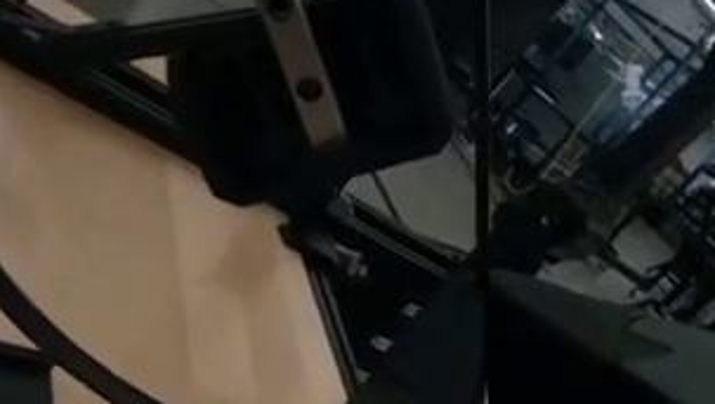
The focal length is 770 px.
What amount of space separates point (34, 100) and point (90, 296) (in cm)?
18.3

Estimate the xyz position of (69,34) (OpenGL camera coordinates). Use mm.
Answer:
(-197, 116, -538)

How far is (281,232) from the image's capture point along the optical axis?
0.610m

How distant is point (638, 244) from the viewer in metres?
4.682

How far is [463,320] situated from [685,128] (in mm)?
644

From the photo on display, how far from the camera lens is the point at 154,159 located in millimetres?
565

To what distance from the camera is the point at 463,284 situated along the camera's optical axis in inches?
4.15

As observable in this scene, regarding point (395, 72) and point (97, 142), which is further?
point (97, 142)

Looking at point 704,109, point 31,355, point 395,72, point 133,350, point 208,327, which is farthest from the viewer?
point 704,109

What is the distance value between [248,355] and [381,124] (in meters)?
0.290

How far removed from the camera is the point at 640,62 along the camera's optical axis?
4275mm

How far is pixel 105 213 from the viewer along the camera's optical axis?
0.465 meters

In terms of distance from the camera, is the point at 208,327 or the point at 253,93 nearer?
the point at 253,93

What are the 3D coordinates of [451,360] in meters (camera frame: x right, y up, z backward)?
(0.010, -0.016, -0.078)

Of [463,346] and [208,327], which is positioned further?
[208,327]

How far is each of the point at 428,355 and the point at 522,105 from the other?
4742 millimetres

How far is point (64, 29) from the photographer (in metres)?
0.551

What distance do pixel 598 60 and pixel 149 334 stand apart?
14.494 ft

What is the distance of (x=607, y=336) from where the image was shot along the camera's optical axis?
0.074 m

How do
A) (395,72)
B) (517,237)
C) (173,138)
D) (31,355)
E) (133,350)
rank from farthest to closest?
(517,237) → (173,138) → (133,350) → (31,355) → (395,72)

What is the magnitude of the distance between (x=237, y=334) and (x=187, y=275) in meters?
0.048

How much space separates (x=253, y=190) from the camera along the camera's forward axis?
0.615ft

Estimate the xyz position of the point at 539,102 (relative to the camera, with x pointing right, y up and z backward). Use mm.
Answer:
(1125, 612, -4619)
